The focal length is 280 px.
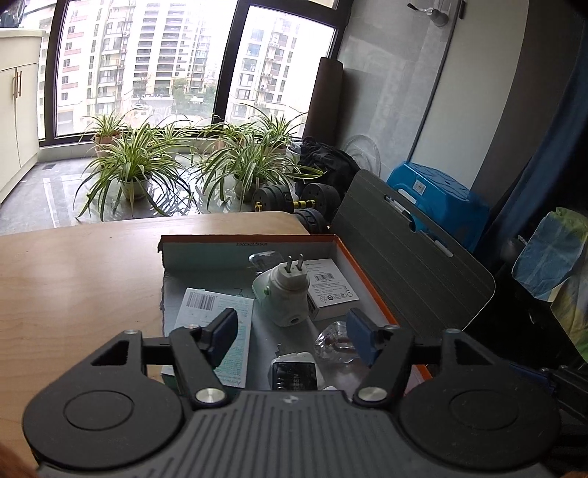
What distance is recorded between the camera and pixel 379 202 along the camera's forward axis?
2.633 feet

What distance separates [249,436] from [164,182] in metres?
1.196

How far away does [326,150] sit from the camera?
134.9 centimetres

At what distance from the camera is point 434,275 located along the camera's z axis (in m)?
0.642

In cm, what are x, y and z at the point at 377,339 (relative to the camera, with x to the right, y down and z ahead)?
(3.4, 3.6, 10.4)

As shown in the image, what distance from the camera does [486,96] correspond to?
74.1 centimetres

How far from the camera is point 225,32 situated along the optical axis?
1.274 m

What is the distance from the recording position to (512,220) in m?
0.655

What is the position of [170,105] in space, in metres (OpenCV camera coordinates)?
(-0.785, -0.938, 1.454)

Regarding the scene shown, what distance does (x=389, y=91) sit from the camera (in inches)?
48.47

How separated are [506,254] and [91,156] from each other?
6.788 ft

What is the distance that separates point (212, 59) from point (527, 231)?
72.01 inches

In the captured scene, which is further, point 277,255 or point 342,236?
point 342,236

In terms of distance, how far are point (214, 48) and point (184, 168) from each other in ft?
2.992

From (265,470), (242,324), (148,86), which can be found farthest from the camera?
(148,86)

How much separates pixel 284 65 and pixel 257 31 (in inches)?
12.52

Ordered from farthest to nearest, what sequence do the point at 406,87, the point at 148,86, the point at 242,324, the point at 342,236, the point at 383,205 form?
the point at 148,86, the point at 406,87, the point at 342,236, the point at 383,205, the point at 242,324

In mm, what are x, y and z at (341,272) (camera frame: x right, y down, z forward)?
(61, 26, 344)

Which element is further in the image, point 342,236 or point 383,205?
point 342,236

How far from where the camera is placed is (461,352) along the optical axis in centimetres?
8.1

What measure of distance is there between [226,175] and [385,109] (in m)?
0.921

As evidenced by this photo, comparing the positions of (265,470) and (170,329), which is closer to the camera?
(265,470)

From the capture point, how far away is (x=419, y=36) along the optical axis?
95.5cm
